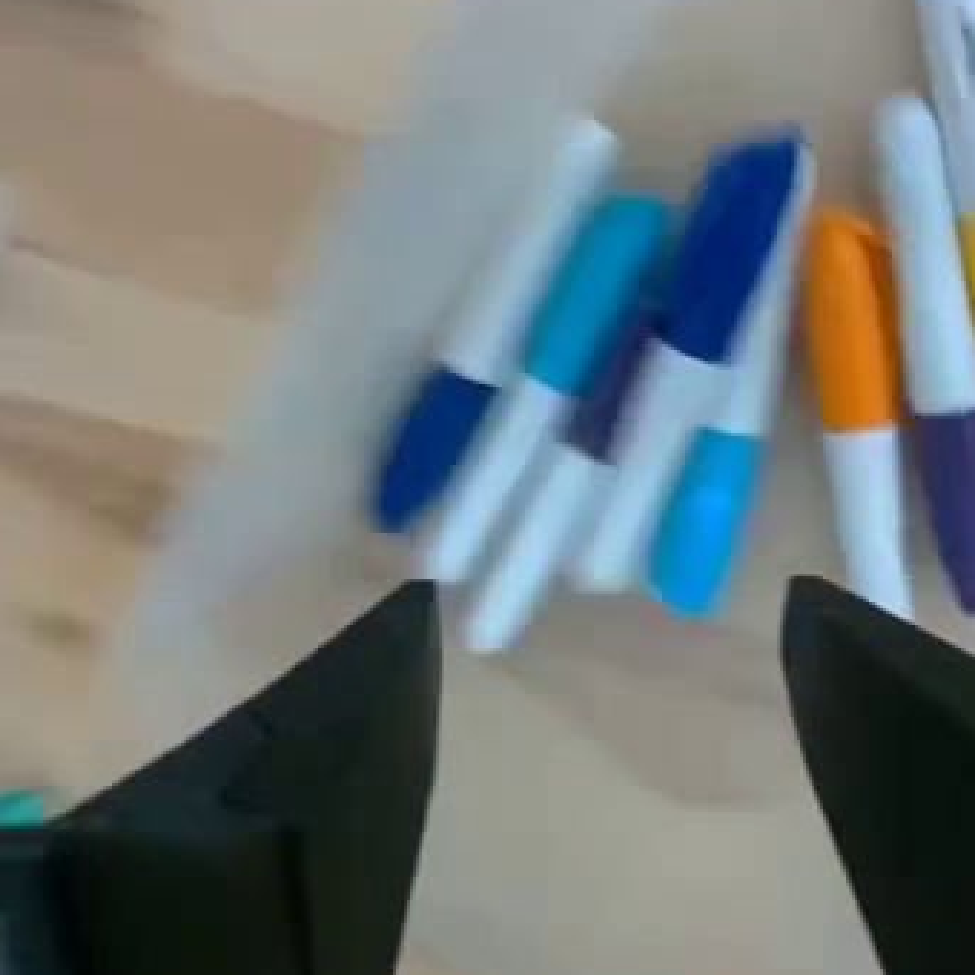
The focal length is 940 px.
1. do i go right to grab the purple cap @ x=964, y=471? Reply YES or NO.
YES
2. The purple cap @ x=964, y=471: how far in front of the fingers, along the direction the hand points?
5.3cm
